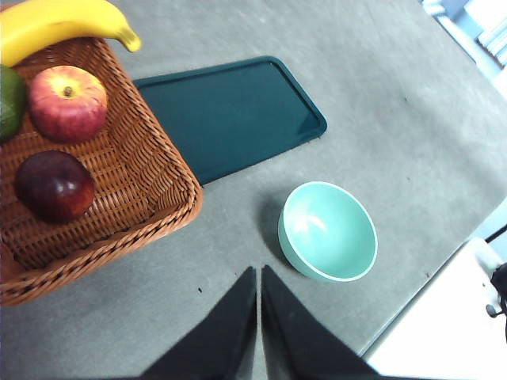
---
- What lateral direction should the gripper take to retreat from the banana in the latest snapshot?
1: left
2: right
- 2
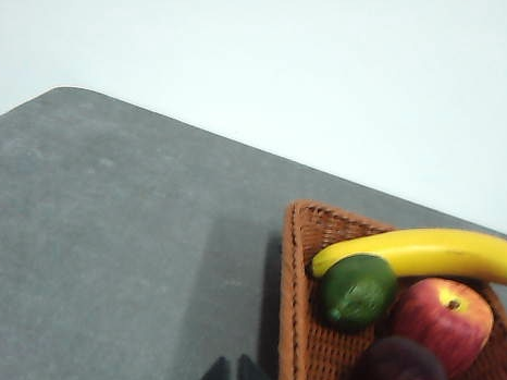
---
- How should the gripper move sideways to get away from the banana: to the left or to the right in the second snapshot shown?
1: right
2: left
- 2
